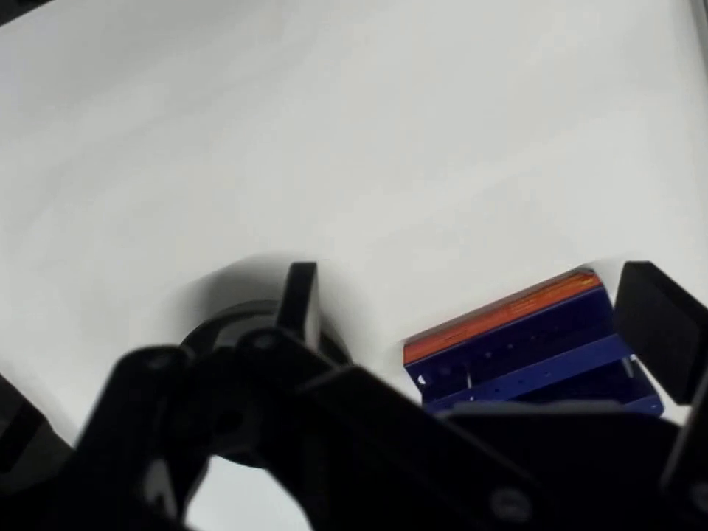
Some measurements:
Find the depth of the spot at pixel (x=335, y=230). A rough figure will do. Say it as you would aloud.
five hundred thirteen millimetres
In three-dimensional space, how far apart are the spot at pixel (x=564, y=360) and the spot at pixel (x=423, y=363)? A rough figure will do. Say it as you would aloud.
one hundred thirty-four millimetres
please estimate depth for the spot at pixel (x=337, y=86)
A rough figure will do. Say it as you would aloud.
four hundred seventy millimetres
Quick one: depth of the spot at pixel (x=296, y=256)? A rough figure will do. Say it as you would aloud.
five hundred twenty-five millimetres
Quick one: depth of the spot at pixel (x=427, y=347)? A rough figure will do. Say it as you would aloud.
five hundred forty-six millimetres
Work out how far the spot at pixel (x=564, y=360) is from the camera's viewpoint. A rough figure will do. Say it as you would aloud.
four hundred ninety-two millimetres
